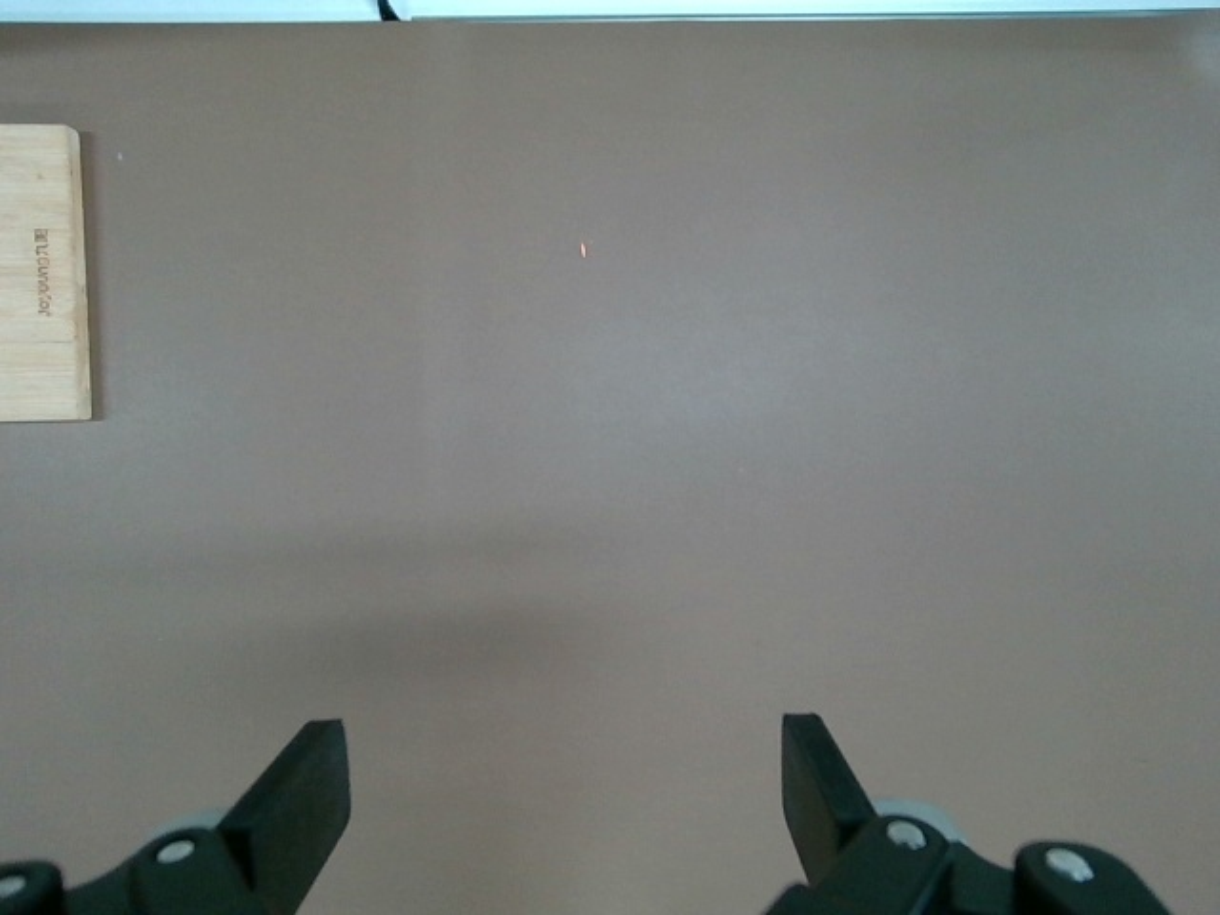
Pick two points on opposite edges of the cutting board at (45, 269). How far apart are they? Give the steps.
Physical size ≈ 23.6 cm
Endpoints: (45, 126), (45, 420)
Apparent size = 420 − 126 = 294 px
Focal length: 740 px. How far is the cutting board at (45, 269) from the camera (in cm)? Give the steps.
Distance = focal length × physical size ÷ apparent size = 740 × 23.6 ÷ 294 = 59.4 cm
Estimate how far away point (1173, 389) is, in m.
0.645
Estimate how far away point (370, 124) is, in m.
0.616
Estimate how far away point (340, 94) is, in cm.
61.4
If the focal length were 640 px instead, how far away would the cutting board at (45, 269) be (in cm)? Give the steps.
Distance = focal length × physical size ÷ apparent size = 640 × 23.6 ÷ 294 = 51.4 cm
